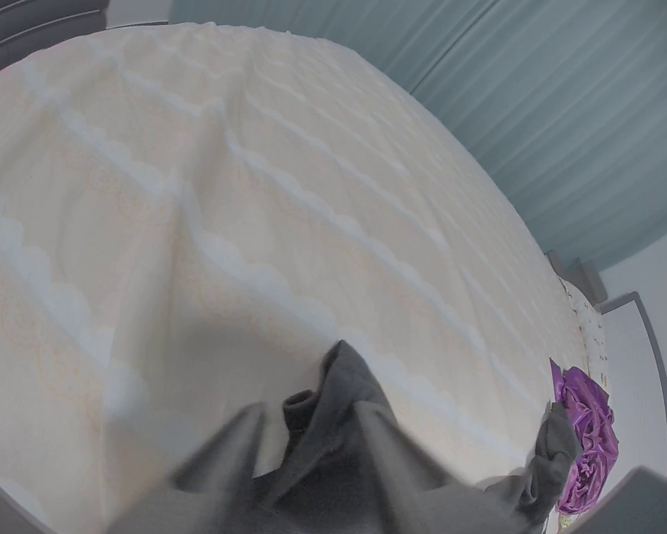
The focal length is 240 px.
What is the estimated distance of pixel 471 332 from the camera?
201 millimetres

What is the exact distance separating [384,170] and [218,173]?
0.18 metres

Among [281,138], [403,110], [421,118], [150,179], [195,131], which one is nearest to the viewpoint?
[150,179]

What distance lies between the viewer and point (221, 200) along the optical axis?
0.12 metres

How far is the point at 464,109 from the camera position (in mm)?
1009

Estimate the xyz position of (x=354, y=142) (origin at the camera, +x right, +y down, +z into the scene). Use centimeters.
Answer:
(2.5, -13.8, 25.0)

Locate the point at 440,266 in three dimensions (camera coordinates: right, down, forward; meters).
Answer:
(0.101, -0.001, 0.218)

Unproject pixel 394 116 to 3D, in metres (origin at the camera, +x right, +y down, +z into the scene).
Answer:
(0.122, -0.291, 0.422)

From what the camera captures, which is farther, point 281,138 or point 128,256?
point 281,138

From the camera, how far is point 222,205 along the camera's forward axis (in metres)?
0.12

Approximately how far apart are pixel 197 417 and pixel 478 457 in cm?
20.5

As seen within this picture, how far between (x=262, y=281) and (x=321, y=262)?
39mm

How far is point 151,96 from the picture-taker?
12.8 cm

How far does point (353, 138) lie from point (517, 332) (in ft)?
1.09

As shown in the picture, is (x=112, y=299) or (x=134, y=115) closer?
(x=112, y=299)

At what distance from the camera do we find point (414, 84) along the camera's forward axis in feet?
3.31

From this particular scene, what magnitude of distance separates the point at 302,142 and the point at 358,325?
0.16 meters

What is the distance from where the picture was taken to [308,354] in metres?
0.11

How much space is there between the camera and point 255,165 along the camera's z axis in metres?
0.15

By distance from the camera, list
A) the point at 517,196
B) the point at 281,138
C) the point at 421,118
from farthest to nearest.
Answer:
the point at 517,196 → the point at 421,118 → the point at 281,138

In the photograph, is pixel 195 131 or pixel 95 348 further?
pixel 195 131

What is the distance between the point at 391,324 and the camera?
14.6 centimetres
